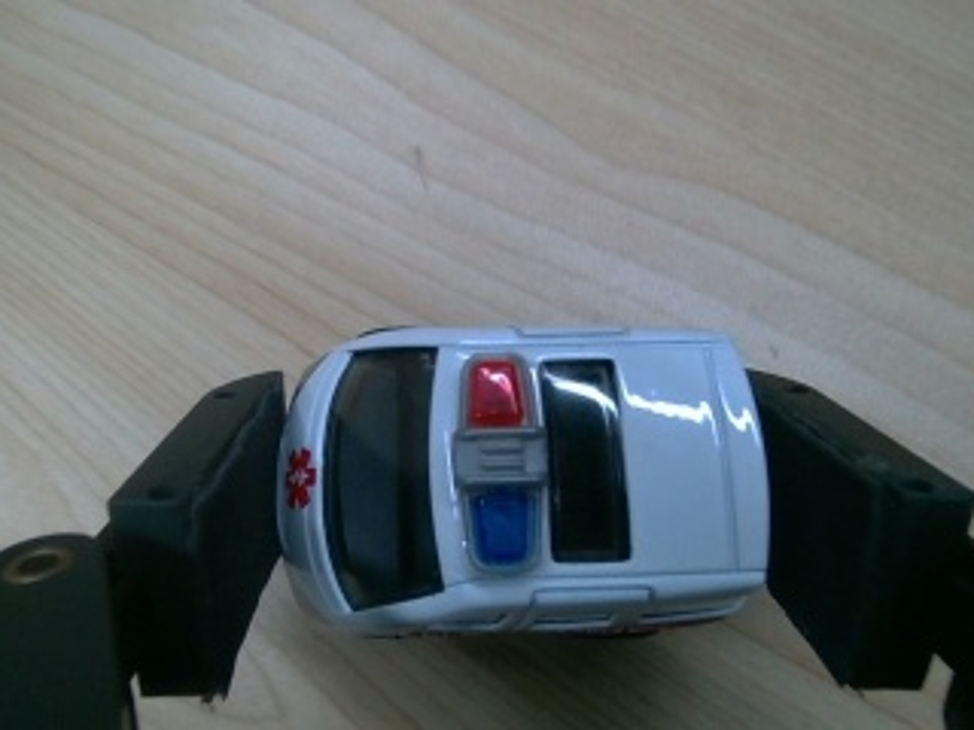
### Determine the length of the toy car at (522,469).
5.6 centimeters

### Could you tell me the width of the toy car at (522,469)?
3.3 centimeters

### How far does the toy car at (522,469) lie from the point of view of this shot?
7.1 centimeters

